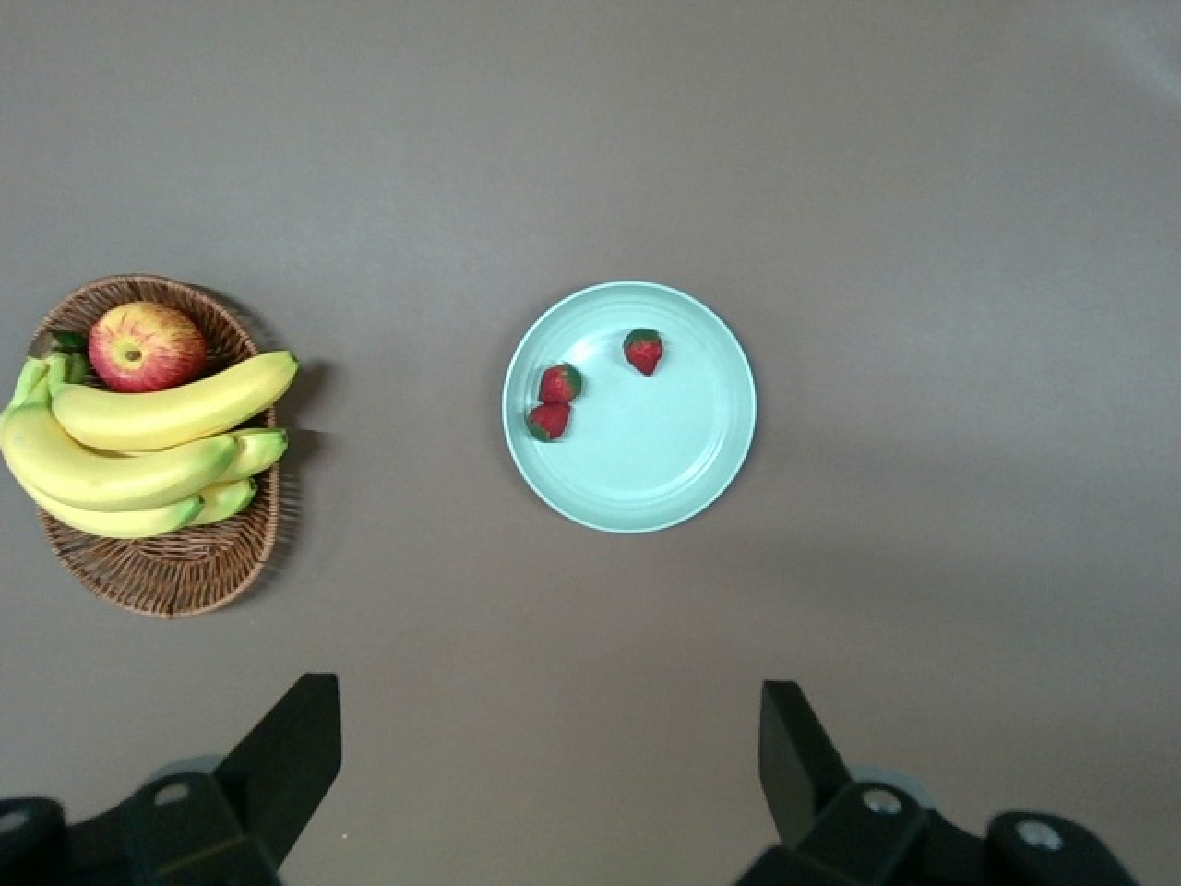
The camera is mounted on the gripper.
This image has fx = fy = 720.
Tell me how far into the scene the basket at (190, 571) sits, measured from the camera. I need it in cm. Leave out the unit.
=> 60.9
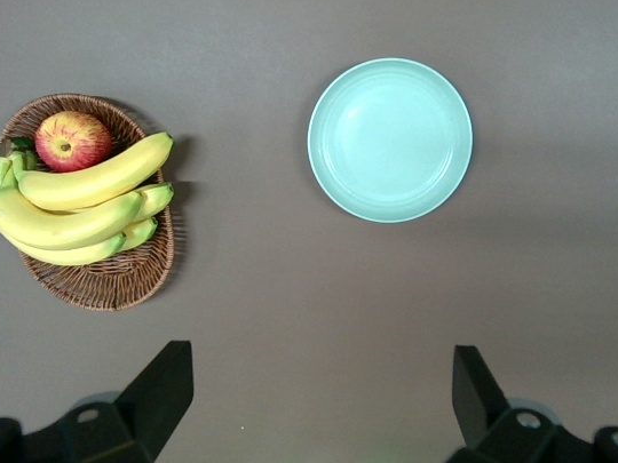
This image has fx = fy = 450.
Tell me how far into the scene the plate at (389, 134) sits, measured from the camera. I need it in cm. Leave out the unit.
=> 55.1
